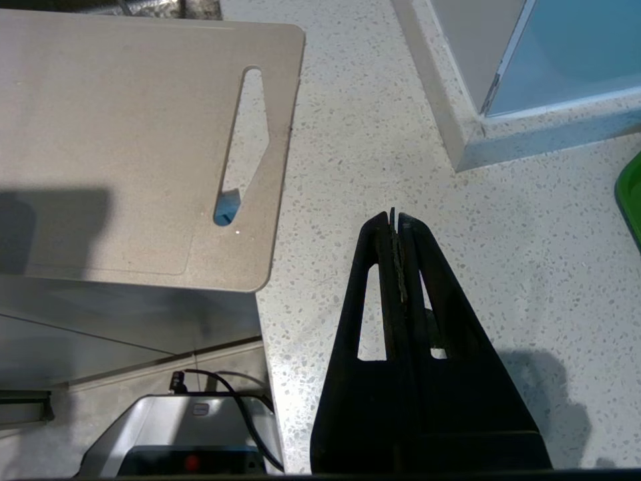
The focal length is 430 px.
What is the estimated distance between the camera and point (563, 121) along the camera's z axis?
0.913ft

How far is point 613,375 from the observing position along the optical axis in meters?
0.264

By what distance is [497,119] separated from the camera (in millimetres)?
275

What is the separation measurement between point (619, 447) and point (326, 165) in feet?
0.890

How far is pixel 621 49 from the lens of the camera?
0.236m

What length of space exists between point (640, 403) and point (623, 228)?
12.0 cm

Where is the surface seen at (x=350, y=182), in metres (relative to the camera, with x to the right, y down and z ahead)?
(0.023, -0.044, 0.323)

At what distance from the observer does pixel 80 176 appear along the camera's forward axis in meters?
0.351

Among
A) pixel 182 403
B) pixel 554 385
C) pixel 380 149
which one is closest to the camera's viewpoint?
pixel 554 385

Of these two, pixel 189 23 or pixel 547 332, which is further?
pixel 189 23

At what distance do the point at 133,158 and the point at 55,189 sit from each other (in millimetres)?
62

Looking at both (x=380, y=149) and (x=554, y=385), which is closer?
(x=554, y=385)

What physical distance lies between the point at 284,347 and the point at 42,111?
0.286 meters

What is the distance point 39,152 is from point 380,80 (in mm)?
279

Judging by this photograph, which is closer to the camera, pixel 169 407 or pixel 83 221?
pixel 83 221

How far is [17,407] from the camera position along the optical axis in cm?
107.0

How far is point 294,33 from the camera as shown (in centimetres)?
37.7

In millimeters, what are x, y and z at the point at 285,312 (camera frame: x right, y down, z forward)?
(-23, 49, 300)

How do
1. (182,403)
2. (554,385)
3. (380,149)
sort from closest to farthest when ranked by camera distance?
(554,385), (380,149), (182,403)

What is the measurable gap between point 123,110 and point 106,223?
0.100 metres

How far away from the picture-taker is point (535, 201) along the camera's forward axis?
30.4 centimetres

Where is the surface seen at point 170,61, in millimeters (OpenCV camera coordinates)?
(-128, -154, 382)

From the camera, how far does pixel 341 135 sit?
0.338 meters
